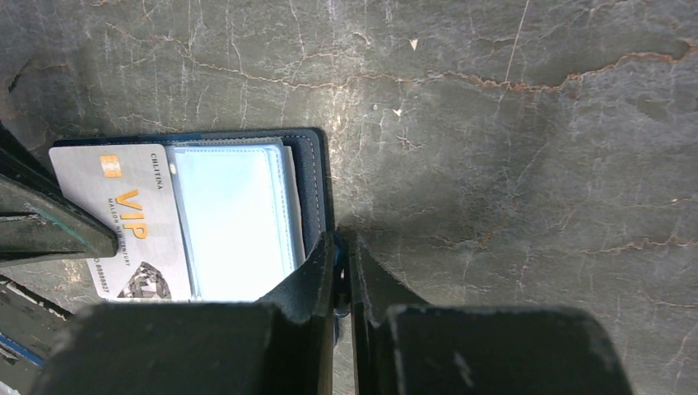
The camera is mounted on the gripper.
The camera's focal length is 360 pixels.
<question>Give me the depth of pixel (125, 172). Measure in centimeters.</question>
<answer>17.2</answer>
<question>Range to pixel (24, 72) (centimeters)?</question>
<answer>19.8</answer>
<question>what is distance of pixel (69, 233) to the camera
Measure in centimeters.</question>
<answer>17.5</answer>
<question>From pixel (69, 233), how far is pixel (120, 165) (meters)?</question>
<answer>0.044</answer>
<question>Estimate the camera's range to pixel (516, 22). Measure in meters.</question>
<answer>0.111</answer>
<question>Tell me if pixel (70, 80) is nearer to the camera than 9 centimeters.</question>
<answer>no</answer>
